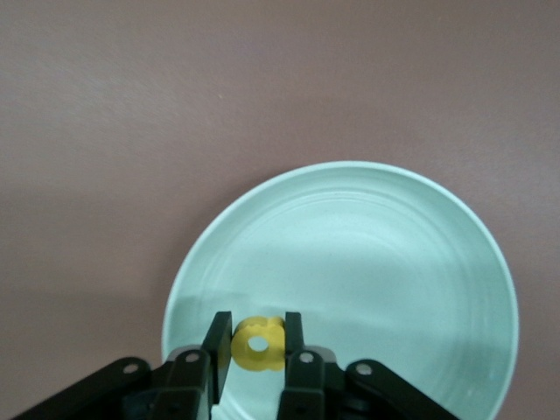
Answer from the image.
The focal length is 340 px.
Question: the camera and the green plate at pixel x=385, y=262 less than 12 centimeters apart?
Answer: no

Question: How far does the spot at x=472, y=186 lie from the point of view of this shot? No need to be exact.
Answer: It's 21 centimeters away.

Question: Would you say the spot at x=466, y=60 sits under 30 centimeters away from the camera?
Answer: yes

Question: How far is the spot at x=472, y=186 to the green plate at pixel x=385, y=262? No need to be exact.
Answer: I get 7 centimeters.

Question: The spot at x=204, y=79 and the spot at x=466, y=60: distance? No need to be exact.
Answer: I get 16 centimeters.

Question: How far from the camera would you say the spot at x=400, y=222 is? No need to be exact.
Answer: I'd say 20 centimeters.

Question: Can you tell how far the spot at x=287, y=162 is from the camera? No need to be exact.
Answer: 20 centimeters from the camera.

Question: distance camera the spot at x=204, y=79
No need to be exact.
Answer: That's 19 centimeters.

